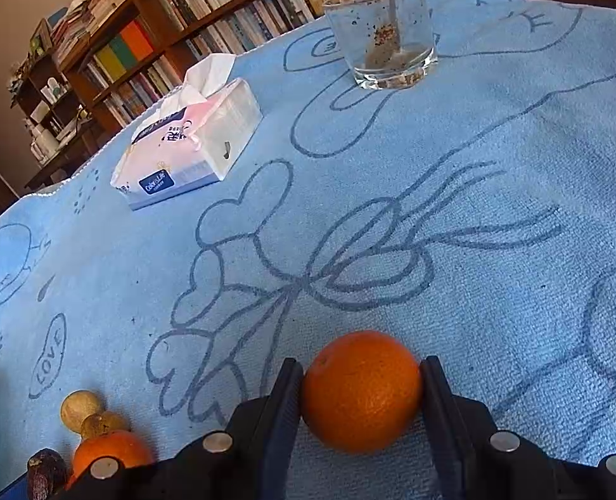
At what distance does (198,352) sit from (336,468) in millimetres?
99

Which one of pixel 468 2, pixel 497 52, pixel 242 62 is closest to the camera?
pixel 497 52

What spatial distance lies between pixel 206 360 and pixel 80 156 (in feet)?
7.133

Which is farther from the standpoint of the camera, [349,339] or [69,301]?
[69,301]

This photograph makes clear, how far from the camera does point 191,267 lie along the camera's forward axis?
238 mm

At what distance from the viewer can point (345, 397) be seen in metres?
0.100

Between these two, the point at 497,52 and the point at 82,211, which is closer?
the point at 497,52

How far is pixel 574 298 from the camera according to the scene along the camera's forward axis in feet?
0.366

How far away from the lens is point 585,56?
17.5 centimetres

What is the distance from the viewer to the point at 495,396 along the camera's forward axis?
0.354ft

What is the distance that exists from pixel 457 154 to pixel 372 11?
0.128m

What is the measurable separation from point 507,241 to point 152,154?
0.876ft

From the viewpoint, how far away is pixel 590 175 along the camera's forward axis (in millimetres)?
133

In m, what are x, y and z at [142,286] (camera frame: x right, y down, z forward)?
(-0.117, 0.024, 0.257)

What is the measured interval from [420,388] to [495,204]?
0.304ft

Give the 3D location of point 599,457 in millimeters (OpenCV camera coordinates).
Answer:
(82, 60, 77)

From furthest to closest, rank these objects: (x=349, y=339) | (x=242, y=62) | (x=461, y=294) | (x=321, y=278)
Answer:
(x=242, y=62), (x=321, y=278), (x=461, y=294), (x=349, y=339)

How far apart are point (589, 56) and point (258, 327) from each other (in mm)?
250

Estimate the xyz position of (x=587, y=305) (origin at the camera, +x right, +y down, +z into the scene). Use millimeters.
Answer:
(94, 18, 107)

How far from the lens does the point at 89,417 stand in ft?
0.566

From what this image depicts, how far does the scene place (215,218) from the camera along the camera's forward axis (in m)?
0.256

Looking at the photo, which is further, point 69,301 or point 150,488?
point 69,301

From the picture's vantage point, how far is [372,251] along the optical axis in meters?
0.174
